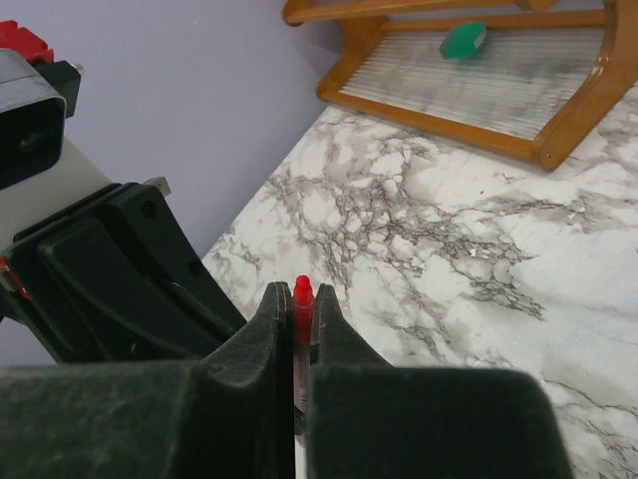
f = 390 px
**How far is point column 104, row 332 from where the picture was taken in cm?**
The depth is 15.8 cm.

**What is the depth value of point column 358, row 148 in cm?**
Roughly 59.6 cm from the viewpoint.

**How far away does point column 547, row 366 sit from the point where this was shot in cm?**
The depth is 28.1 cm.

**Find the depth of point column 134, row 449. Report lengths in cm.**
Its depth is about 3.2 cm.

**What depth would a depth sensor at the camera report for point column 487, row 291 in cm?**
It's roughly 34.1 cm from the lens.

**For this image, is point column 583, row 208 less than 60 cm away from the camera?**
yes

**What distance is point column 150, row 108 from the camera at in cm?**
Roughly 64.6 cm.

